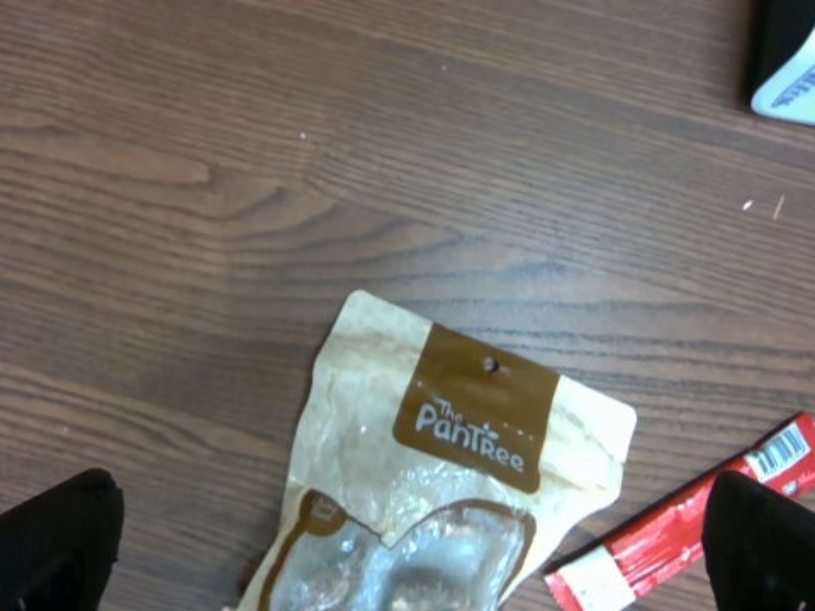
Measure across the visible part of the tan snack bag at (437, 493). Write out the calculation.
Actual span ≈ 13.6 cm
Opposite edges: (292, 448), (564, 534)
Span in pixels = sqrt((564 - 292)^2 + (534 - 448)^2) = 285 px
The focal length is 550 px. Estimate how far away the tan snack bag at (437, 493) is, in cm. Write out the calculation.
Distance = focal length * actual span / span in pixels = 550 * 13.6 / 285 = 26.2 cm
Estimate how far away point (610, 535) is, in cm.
27.3
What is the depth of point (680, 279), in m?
0.287
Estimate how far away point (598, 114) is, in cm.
29.3
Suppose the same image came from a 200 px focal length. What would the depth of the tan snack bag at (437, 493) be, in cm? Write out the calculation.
Distance = focal length * actual span / span in pixels = 200 * 13.6 / 285 = 9.5 cm
